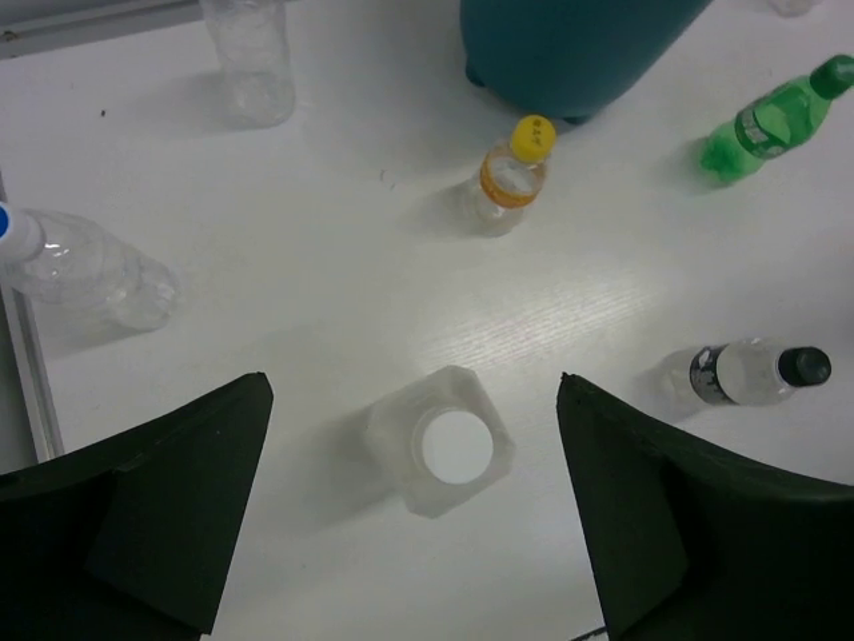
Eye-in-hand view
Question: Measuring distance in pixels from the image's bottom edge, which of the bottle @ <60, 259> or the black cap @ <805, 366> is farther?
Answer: the bottle

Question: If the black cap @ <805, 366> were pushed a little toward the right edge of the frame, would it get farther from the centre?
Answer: yes

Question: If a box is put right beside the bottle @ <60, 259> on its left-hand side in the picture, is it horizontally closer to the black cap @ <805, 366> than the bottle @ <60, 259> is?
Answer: no

